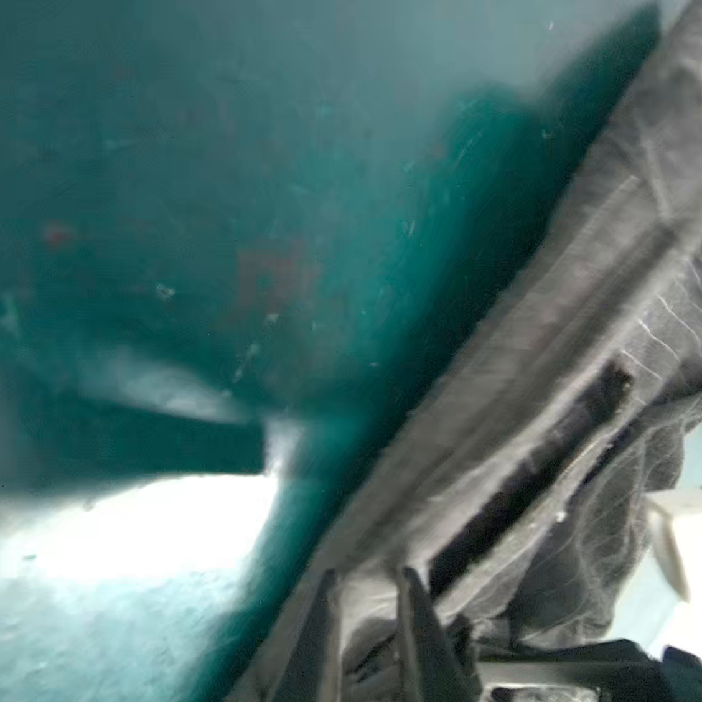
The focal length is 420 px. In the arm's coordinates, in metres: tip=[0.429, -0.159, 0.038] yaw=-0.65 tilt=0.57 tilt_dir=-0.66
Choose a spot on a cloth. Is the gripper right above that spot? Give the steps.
Cloth: at (605, 353)
Going straight down, the gripper lands at: (338, 561)
Gap right in the image ≈ 0.062 m
Gap up in the image ≈ 0.046 m
Image right, in the arm's axes = (cos(yaw), sin(yaw)) = (cos(-0.65), sin(-0.65)) = (0.796, -0.605)
Image up, in the arm's axes = (-sin(yaw), cos(yaw)) = (0.605, 0.796)
Move = gap right * image right + gap up * image up = 0.062 * (0.796, -0.605) + 0.046 * (0.605, 0.796) = (0.077, -0.001) m
New position = tip + move = (0.429, -0.159) + (0.077, -0.001) = (0.506, -0.160) m
Distance to move = sqrt(0.077^2 + (-0.001)^2) = 0.077 m
Lined up (within 0.02 m)? 0.077 >= 0.02, so no
